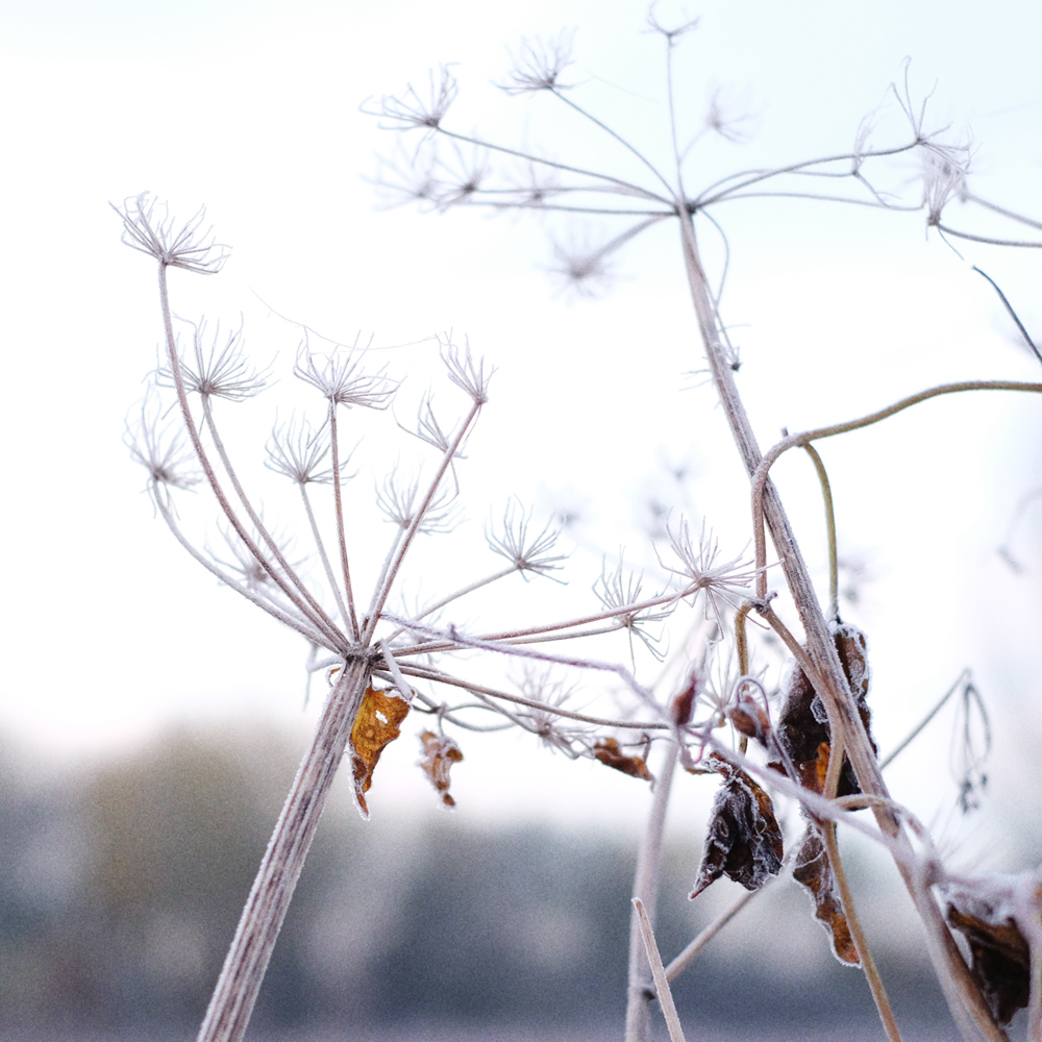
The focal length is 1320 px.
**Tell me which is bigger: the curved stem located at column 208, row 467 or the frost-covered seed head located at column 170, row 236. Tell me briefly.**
Probably the curved stem.

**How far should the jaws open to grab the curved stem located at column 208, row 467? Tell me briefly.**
Probably around 0.002 meters.

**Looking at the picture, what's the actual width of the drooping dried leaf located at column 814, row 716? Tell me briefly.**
Just about 0.020 meters.

